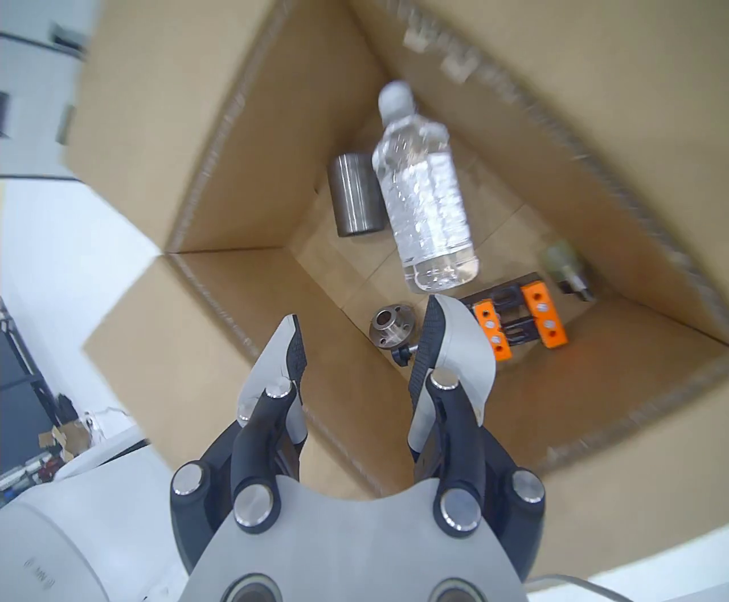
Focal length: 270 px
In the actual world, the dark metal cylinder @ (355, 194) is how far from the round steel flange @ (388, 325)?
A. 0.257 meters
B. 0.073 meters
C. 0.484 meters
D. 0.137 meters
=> D
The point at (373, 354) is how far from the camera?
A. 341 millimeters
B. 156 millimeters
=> A
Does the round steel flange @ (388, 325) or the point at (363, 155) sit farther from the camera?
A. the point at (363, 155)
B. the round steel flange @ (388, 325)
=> B
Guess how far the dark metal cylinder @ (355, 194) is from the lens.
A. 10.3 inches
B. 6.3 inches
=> A
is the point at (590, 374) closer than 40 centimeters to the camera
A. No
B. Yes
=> B
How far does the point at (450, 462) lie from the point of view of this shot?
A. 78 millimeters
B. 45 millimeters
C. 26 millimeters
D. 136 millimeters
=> A
